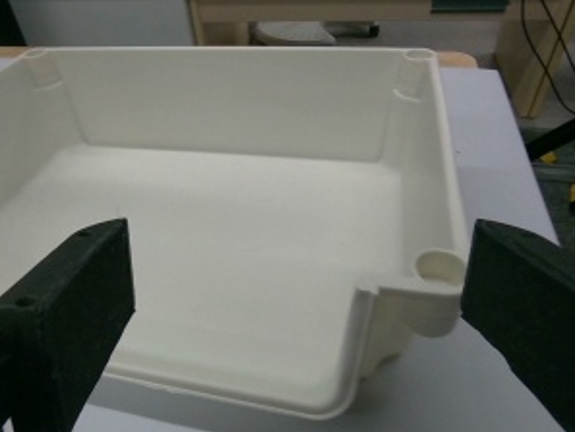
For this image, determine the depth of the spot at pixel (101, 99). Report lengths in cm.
32.3
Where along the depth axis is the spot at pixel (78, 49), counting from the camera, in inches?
11.9
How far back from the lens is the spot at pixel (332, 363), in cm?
19.9
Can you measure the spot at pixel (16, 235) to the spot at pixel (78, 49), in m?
0.144
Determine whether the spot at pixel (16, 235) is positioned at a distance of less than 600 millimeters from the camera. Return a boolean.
true
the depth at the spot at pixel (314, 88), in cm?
28.8
